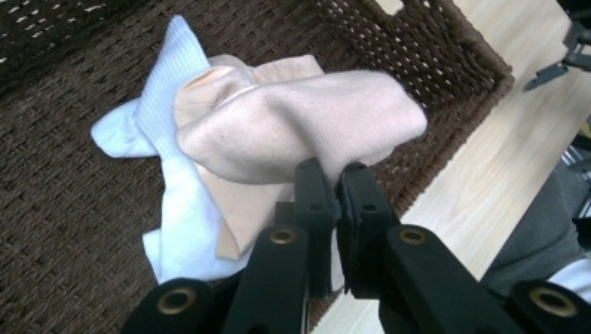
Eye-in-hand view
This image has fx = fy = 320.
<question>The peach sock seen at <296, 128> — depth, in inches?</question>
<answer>4.7</answer>
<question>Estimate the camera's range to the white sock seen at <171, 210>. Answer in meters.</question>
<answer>0.248</answer>
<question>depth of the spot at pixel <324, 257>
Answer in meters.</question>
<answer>0.081</answer>
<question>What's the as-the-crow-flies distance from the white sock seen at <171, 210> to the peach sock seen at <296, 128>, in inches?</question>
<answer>6.5</answer>
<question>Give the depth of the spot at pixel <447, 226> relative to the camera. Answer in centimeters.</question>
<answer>33.8</answer>
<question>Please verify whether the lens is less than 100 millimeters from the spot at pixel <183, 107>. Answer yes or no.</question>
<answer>No</answer>
